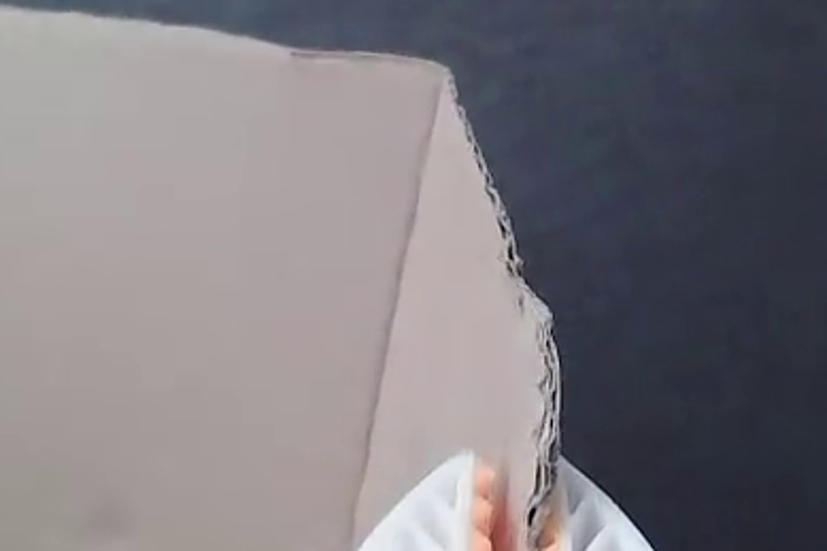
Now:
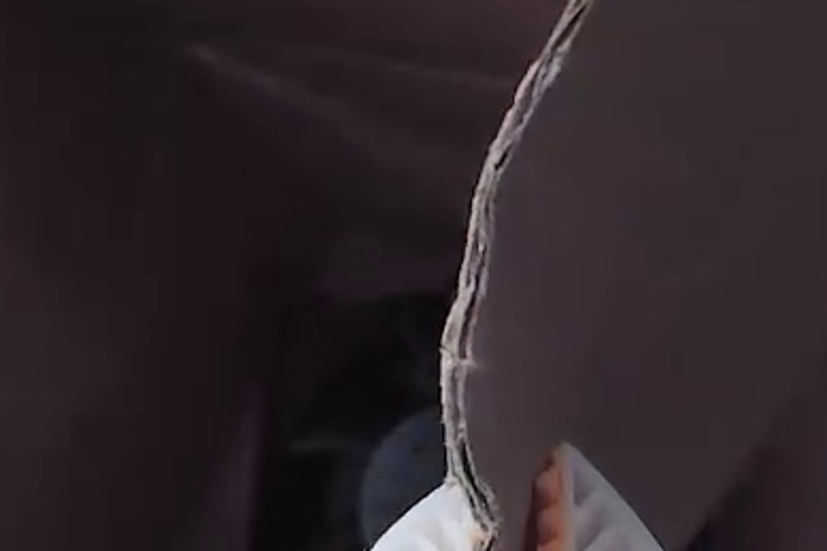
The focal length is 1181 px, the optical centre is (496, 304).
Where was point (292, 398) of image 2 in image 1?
out of view
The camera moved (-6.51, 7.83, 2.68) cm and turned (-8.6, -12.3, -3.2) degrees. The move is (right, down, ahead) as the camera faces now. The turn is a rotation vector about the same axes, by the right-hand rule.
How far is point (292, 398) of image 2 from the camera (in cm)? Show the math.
Match in image 1: out of view, so can't triangulate
Estimated depth ≈ 28.5 cm
